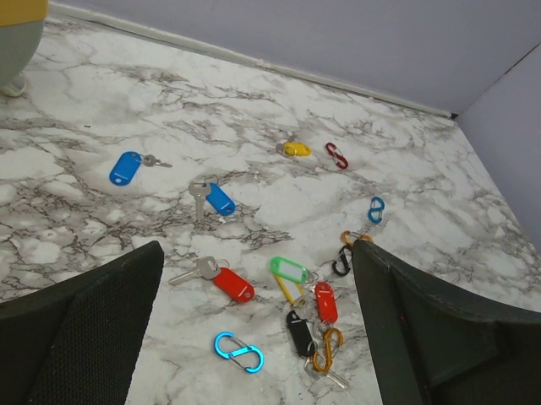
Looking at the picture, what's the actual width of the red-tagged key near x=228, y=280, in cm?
Around 2.2 cm across.
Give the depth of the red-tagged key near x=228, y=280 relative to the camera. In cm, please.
It's roughly 34.0 cm from the lens.
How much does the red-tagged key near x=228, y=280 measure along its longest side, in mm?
It's about 42 mm long.
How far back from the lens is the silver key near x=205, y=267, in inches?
The depth is 13.5 in.
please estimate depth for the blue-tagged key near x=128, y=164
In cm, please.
That's 36.7 cm.
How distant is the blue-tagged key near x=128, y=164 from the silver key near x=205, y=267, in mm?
~145 mm
